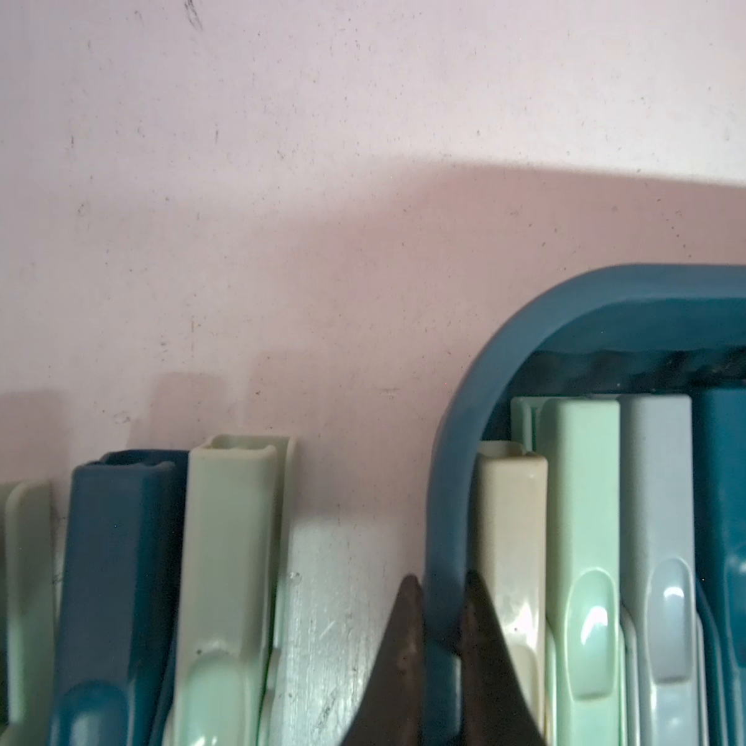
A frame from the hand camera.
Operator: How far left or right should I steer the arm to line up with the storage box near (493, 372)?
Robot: Right: 0.014 metres.
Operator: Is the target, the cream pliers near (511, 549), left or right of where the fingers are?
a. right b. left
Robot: a.
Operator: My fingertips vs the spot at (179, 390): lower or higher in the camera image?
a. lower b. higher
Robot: a.
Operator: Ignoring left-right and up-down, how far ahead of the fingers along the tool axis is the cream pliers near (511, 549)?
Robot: 0.019 metres.
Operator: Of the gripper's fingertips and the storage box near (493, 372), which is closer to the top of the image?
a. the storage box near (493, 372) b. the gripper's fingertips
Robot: a.
